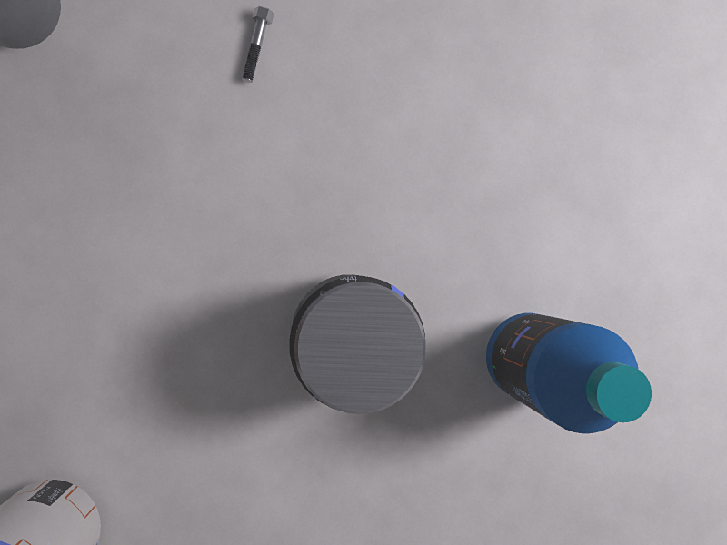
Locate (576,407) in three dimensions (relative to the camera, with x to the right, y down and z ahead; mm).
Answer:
(119, 76, 367)

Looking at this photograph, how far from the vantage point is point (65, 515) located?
16.36 inches

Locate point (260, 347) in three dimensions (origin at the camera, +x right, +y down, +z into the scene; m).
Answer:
(-0.074, 0.054, 0.472)

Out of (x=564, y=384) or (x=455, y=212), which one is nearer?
(x=564, y=384)

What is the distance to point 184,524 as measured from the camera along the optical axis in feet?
1.53

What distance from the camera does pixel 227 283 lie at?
1.539ft

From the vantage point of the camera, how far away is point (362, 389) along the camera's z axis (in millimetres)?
376

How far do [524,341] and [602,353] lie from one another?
0.202 ft

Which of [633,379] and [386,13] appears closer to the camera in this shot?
[633,379]

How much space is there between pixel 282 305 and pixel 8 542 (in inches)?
8.52

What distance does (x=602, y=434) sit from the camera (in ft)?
1.63

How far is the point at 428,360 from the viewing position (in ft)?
1.58

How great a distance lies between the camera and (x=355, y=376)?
14.77 inches

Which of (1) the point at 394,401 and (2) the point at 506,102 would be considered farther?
(2) the point at 506,102

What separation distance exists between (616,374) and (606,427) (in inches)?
2.26

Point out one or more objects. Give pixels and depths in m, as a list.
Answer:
- bolt (256, 42): 0.460 m
- jar (357, 343): 0.375 m
- bottle (568, 371): 0.368 m

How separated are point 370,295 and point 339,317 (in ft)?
0.07

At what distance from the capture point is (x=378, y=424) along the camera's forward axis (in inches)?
18.90
